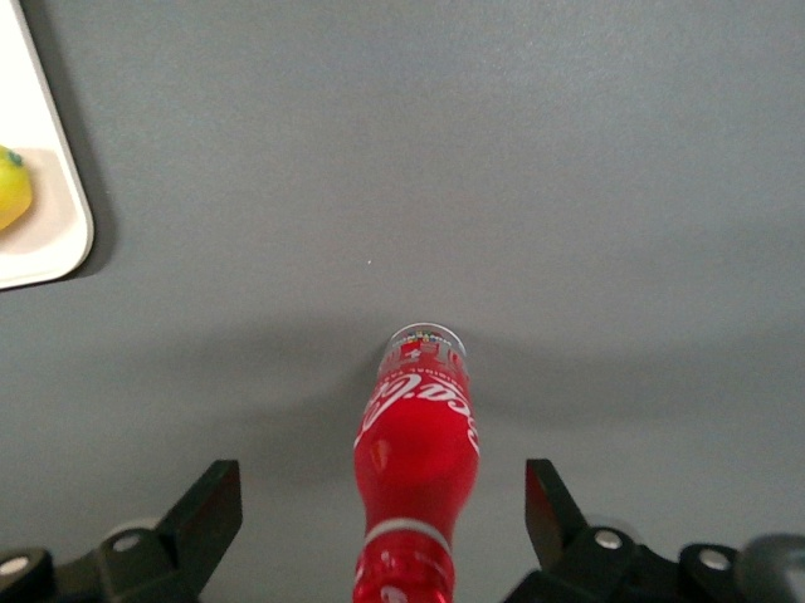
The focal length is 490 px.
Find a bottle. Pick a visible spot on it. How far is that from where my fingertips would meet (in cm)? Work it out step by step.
Where the fingertips would meet: at (377, 468), depth: about 15.5 cm
Bottle: at (418, 434), depth: about 16.7 cm
Forward = object depth - fingertip depth = 16.7 - 15.5 = 1.2 cm
Right of the fingertips: about 1.3 cm
Down from the fingertips: about -0.8 cm
Straight-line distance = sqrt(forward^2 + right^2 + down^2) = sqrt(1.2^2 + 1.3^2 + (-0.8)^2) = 1.9 cm
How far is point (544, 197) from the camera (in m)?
0.273
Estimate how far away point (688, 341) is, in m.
0.291
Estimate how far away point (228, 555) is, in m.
0.335
